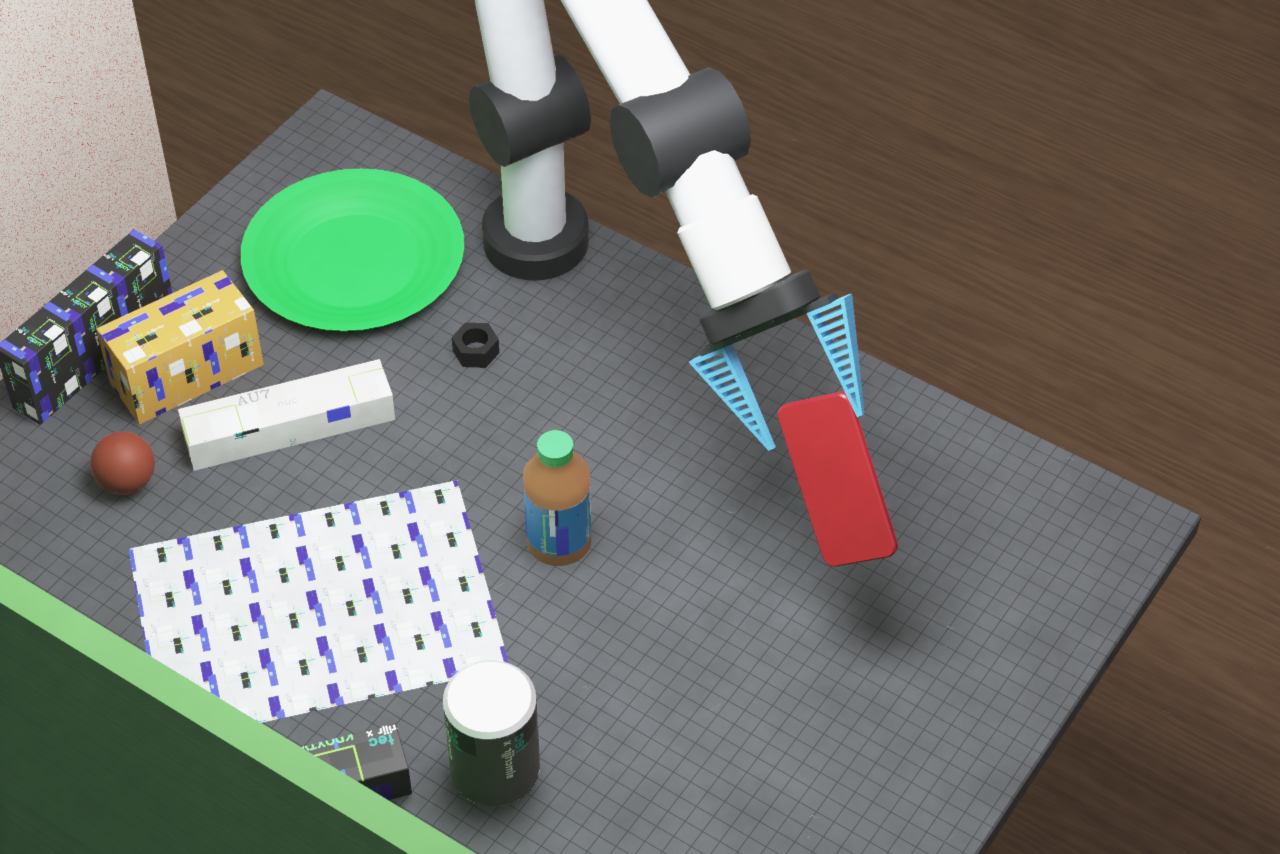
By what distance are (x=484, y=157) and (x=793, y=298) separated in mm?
1533

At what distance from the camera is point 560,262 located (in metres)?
2.384

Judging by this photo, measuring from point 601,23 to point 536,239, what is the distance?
41.8 centimetres

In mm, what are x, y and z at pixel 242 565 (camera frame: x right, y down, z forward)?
(-350, 122, 2181)

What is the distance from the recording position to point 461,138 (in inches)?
136.30

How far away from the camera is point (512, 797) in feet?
6.619

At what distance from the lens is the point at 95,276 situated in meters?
2.286

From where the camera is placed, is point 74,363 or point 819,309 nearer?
point 819,309

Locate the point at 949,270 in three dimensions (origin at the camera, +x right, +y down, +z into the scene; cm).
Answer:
(41.2, -20.8, 330.2)

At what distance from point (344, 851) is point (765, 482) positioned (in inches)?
36.50

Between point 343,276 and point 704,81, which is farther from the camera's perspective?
point 343,276

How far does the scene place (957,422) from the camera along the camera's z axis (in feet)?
7.499

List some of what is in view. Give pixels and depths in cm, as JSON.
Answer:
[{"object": "can", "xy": [492, 732], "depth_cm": 194.3}, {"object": "box", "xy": [71, 325], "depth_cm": 225.1}]

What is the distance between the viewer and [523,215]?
7.734 feet

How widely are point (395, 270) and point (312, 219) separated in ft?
0.355

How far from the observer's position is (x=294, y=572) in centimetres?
217.7

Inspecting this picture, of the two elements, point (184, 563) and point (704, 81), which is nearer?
point (704, 81)

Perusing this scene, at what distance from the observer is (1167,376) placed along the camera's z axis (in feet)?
10.444
